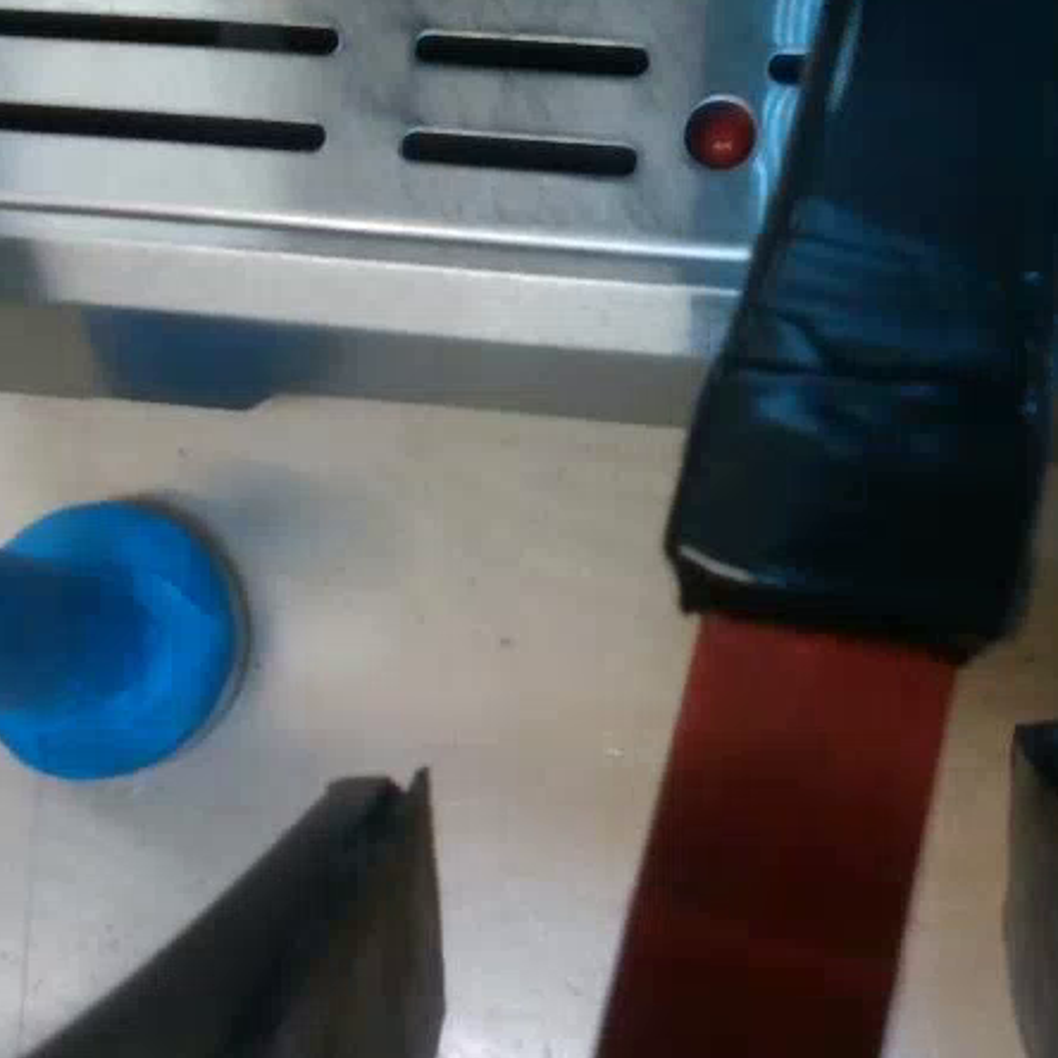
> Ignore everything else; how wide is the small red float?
0.011 meters.
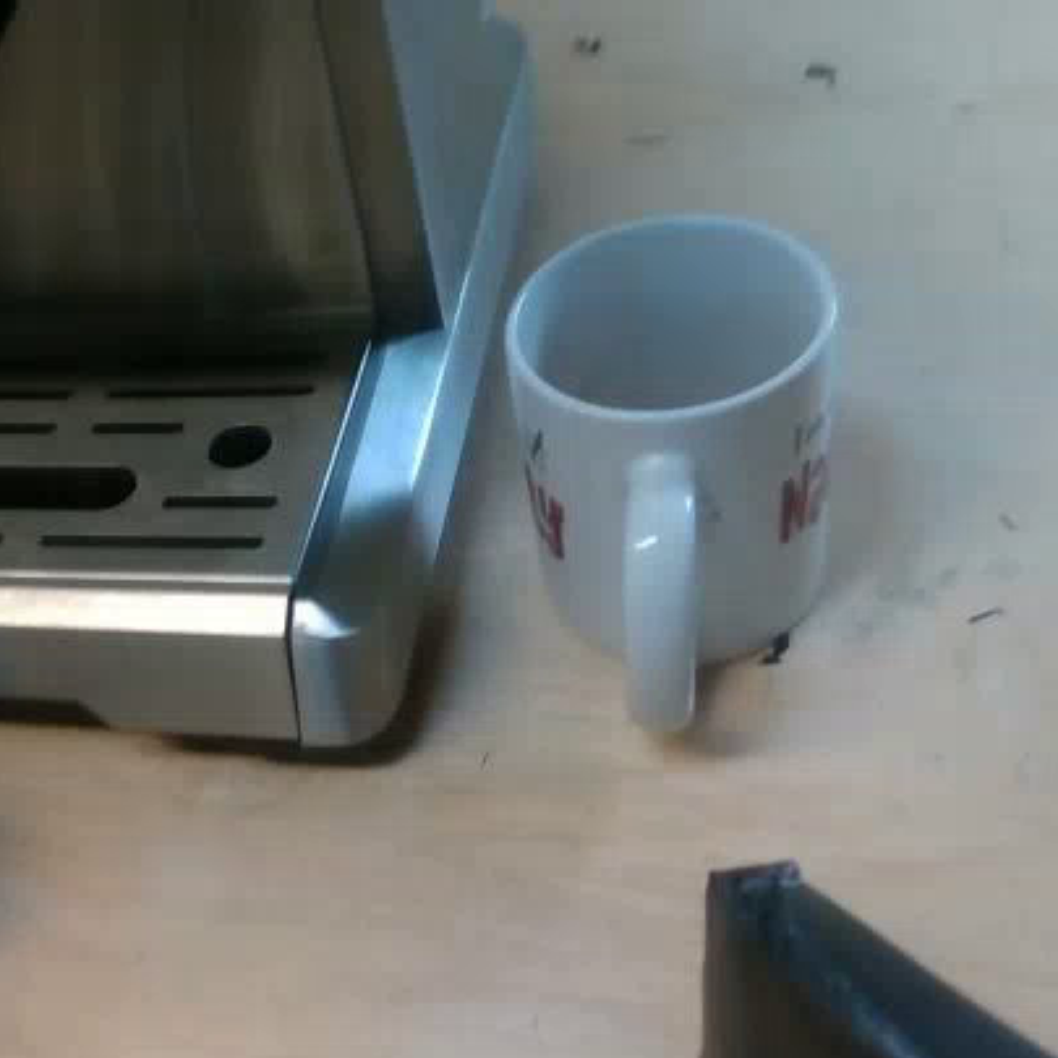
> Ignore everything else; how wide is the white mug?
0.078 meters.
